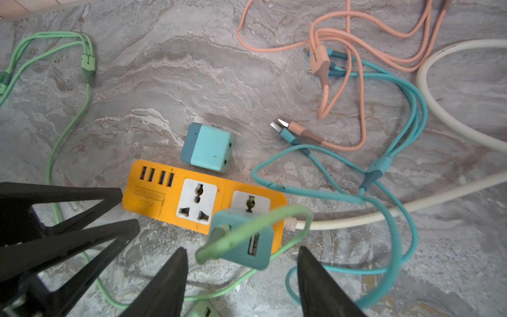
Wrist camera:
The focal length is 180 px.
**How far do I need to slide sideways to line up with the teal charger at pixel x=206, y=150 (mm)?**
left: 39 mm

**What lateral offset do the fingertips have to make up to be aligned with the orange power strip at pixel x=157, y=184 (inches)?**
left: 3.4 in

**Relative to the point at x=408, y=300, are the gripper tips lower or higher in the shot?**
higher

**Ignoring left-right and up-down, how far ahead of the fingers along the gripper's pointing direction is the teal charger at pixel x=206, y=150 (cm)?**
~10.1 cm

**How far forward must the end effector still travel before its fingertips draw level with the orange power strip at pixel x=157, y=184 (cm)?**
~8.2 cm

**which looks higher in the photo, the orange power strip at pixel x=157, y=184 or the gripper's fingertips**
the orange power strip at pixel x=157, y=184

